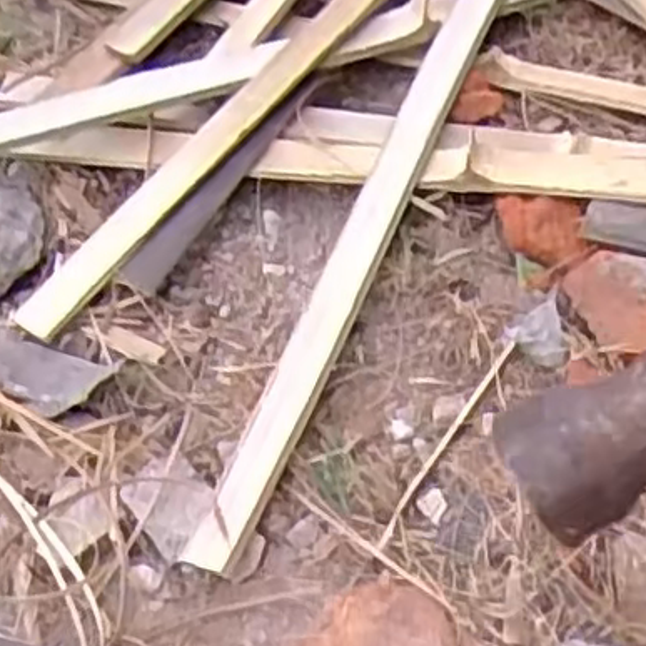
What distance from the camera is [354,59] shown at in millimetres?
627

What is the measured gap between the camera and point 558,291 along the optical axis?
21.83 inches

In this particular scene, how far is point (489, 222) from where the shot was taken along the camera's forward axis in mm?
566

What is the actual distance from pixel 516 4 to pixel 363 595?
1.305 ft

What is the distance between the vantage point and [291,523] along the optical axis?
48.5cm

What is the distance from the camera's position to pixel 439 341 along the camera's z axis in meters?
0.539

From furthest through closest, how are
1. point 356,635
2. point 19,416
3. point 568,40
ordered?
point 568,40 > point 19,416 > point 356,635

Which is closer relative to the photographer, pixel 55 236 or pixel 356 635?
pixel 356 635

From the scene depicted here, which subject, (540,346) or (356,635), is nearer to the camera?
(356,635)

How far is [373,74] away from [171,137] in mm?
128

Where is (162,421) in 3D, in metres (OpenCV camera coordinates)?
(-0.079, 0.048, 0.508)

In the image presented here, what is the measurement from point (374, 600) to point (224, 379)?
0.508 feet

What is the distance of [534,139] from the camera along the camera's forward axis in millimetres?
590

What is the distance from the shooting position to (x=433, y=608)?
425mm

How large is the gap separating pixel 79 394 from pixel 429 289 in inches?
7.50

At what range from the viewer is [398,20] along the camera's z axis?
2.061 feet

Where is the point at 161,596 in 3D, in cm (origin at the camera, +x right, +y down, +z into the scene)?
(-7.4, 12.5, 46.8)

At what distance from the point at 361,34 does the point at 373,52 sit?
1.3 centimetres

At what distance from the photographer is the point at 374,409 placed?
521 mm

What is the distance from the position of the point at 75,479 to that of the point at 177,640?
0.092 metres

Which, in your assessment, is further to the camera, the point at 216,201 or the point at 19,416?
the point at 216,201

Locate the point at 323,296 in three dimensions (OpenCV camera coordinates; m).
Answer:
(0.000, -0.013, 0.532)

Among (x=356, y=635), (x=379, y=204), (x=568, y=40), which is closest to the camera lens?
(x=356, y=635)
